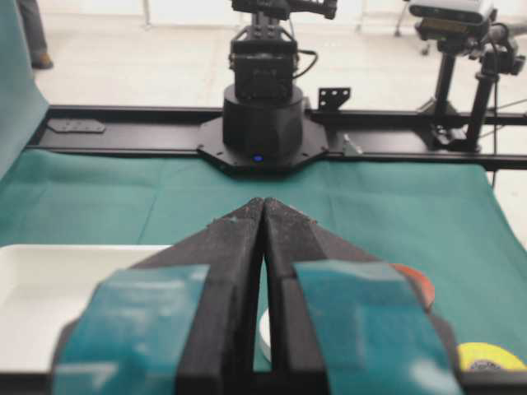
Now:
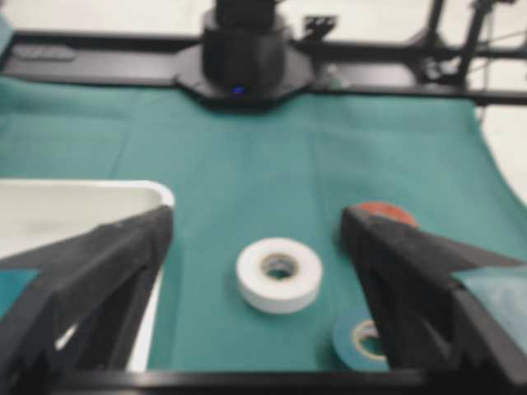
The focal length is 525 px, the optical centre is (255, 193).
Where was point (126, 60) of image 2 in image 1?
[152, 132]
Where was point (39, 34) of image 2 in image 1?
[72, 110]
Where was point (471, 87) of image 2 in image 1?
[482, 152]
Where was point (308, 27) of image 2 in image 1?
[323, 99]
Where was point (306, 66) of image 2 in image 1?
[322, 135]
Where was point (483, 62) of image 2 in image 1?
[492, 128]
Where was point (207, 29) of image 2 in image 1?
[227, 102]
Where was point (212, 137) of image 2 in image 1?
[233, 203]
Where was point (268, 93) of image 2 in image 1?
[286, 161]
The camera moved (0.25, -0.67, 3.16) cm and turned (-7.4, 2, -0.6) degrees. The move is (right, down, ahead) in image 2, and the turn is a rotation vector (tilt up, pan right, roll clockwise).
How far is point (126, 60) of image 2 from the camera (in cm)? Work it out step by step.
Same point in image 1: (152, 132)
Lens distortion: small
With the camera's turn undone = (152, 132) rotated by (7.4, -2, 0.6) degrees = (131, 60)
Disparity in x = 131 - 126 = 5 px, too small to triangulate
Depth ≈ 87.2 cm
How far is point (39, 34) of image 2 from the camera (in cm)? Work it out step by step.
Same point in image 1: (72, 110)
Lens distortion: small
With the camera's turn undone = (72, 110) rotated by (7.4, -2, 0.6) degrees = (47, 35)
Disparity in x = 47 - 39 = 8 px, too small to triangulate
Depth ≈ 91.8 cm
